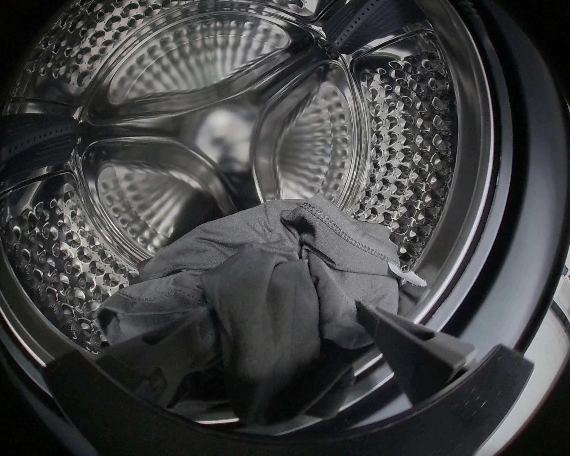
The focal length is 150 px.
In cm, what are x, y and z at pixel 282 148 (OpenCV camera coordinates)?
(-0.2, -11.8, 21.5)

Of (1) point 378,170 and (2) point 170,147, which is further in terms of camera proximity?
(1) point 378,170

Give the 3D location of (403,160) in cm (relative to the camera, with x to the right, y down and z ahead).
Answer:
(18.5, -10.5, 19.1)

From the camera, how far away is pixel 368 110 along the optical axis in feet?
0.71

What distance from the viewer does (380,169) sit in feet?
0.77

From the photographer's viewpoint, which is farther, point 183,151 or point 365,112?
point 365,112

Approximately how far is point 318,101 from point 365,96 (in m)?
0.09

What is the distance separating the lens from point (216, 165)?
17.9cm

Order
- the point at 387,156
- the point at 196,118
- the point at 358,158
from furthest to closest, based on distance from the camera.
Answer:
1. the point at 358,158
2. the point at 387,156
3. the point at 196,118

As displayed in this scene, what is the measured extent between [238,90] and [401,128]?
24.1 cm

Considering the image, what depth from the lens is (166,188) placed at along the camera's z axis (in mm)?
184

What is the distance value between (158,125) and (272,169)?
0.17m

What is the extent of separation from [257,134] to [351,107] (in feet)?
0.67

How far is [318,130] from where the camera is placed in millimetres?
241

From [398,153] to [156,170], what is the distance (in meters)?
0.36

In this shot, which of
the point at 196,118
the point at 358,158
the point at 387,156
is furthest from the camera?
the point at 358,158

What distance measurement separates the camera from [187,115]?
144 millimetres

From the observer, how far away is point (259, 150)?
19.0 centimetres

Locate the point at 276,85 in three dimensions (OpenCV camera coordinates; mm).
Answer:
(-11, -194, 164)

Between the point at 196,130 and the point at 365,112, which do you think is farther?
the point at 365,112

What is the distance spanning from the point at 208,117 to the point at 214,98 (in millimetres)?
27

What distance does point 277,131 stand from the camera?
7.76 inches

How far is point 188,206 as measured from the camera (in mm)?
204
